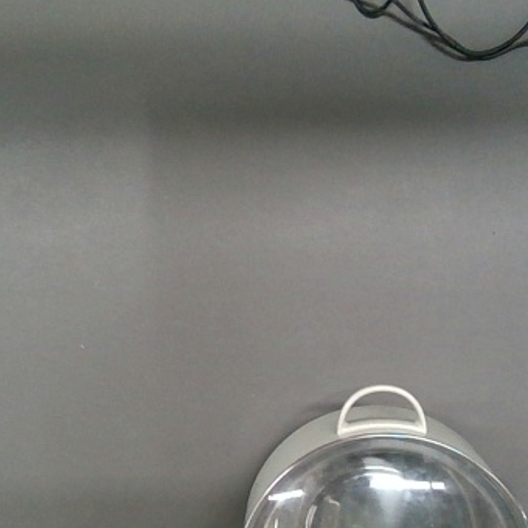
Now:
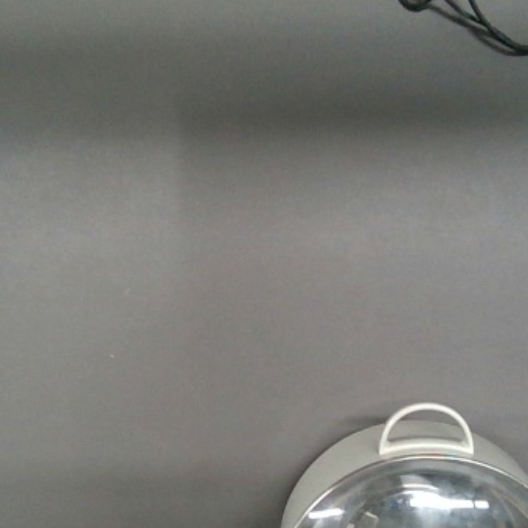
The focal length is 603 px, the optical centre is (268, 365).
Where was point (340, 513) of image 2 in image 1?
[303, 494]
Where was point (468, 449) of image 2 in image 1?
[421, 429]
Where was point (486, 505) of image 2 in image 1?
[442, 486]
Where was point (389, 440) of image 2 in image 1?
[346, 421]
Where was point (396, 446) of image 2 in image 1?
[353, 426]
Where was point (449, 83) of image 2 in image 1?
[404, 85]
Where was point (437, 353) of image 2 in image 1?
[394, 342]
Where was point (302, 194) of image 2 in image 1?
[265, 190]
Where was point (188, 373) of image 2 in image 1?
[157, 362]
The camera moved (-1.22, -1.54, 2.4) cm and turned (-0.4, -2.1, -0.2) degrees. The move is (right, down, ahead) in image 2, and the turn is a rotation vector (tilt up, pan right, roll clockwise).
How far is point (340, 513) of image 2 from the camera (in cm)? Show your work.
In image 1: (303, 494)
Lens distortion: small
Without the rotation = (303, 494) rotated by (0.4, 2.1, 0.2) degrees = (325, 490)
Parallax in y = 490 − 513 = -23 px
Pixels from centre = 490 − 365 = 125 px
Depth = (focal length × move down − pixels from centre × move ahead) / parallax = (603 × (-1.54) − 125 × 2.4) / (-23) = (-928.62 − 300) / (-23) = -1228.62 / (-23) = 53.4 cm
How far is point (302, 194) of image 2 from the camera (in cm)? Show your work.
In image 1: (265, 190)
Lens distortion: small
Without the rotation = (265, 190) rotated by (0.4, 2.1, 0.2) degrees = (288, 185)
Parallax in x = 288 − 302 = -14 px
Pixels from centre = 288 − 268 = 20 px
Depth = (focal length × move right − pixels from centre × move ahead) / parallax = (603 × (-1.22) − 20 × 2.4) / (-14) = (-735.66 − 48) / (-14) = -783.66 / (-14) = 56.0 cm
